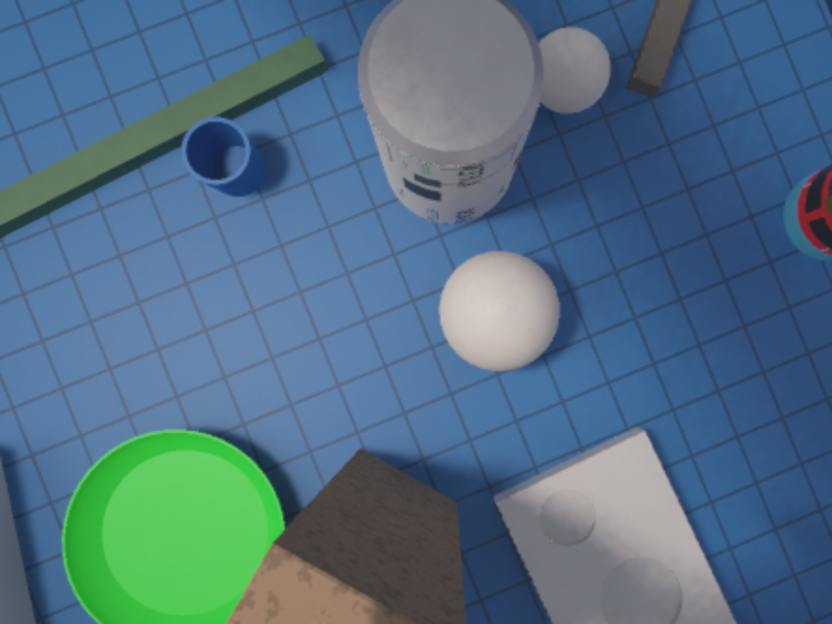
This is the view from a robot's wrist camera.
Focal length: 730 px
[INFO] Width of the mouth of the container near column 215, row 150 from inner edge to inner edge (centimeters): 3 cm
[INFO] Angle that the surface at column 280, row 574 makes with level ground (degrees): 0 deg
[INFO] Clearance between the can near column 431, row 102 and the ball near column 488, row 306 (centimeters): 2 cm
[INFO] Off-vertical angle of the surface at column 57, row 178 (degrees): 90 deg
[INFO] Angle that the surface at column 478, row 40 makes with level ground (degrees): 0 deg
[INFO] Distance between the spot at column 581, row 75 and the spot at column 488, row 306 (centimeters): 12 cm
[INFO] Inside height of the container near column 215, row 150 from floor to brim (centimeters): 3 cm
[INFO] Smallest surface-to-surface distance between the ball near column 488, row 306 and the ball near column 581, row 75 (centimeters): 8 cm
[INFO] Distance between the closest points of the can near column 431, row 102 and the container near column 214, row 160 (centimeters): 6 cm
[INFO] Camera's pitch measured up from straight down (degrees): 4 deg
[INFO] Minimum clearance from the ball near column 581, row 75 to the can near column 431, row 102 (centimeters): 2 cm
